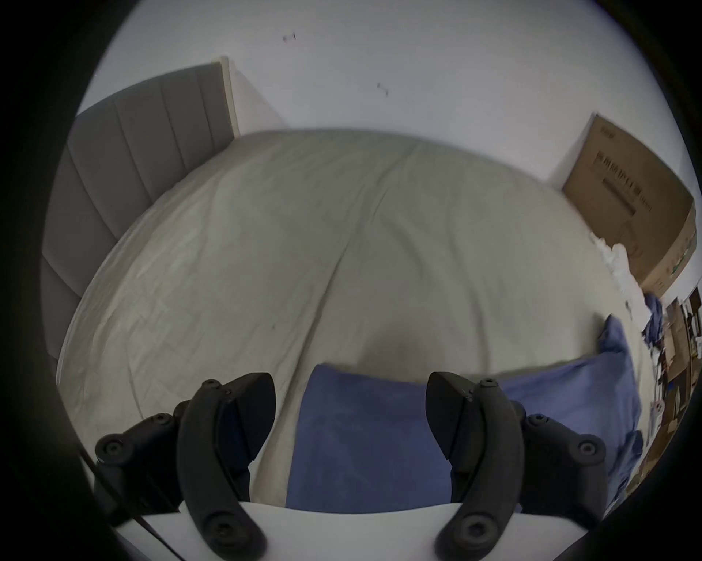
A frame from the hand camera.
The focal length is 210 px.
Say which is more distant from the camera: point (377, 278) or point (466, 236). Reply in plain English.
Point (466, 236), by depth.
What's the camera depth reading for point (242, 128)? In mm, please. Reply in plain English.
Close to 635 millimeters.
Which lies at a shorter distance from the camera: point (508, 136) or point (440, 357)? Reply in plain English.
Point (440, 357) sits closer.
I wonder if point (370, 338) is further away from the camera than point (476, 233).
no
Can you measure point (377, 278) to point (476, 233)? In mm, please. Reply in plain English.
My estimate is 191 millimeters.
